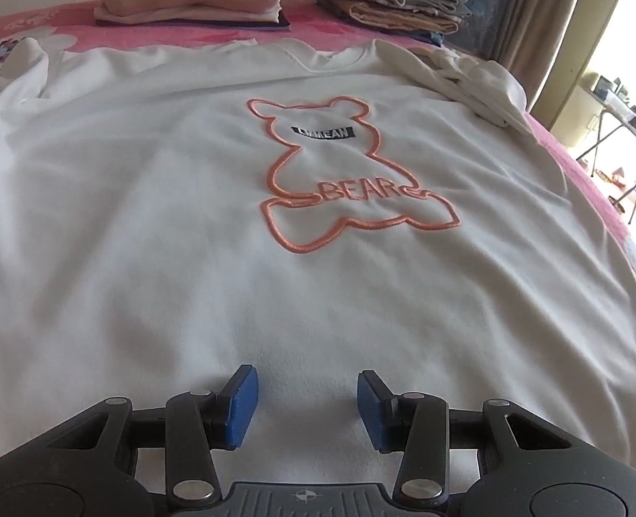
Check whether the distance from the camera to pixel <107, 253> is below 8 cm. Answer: No.
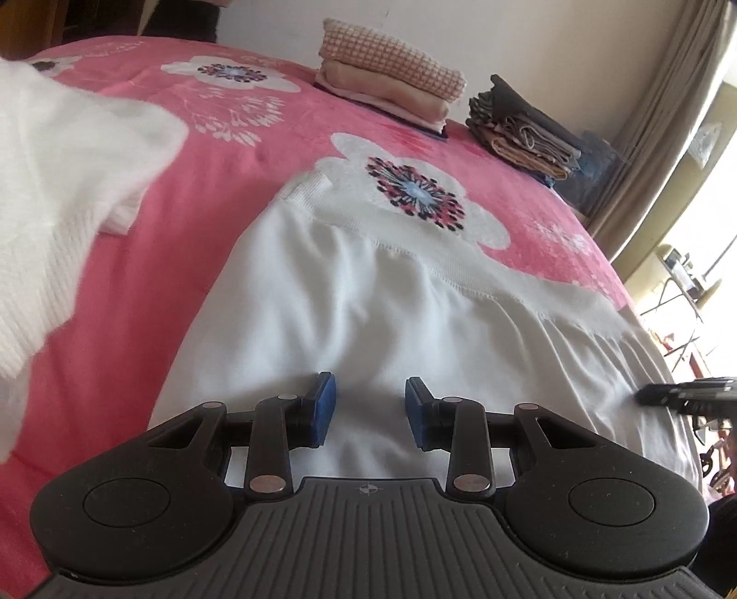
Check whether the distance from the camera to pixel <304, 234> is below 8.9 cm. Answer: No.
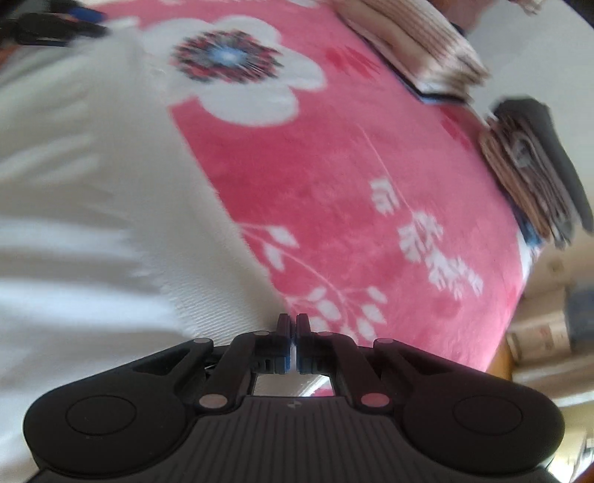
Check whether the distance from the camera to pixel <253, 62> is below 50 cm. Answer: Yes.
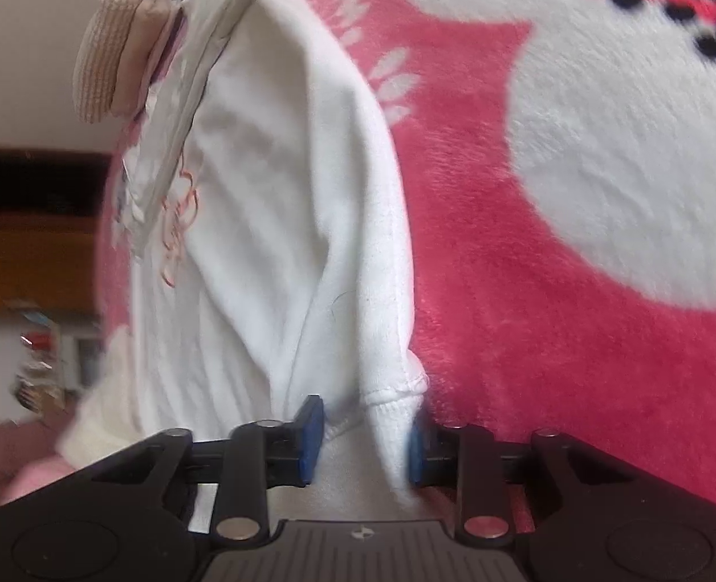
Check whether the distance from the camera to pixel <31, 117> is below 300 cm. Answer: Yes.
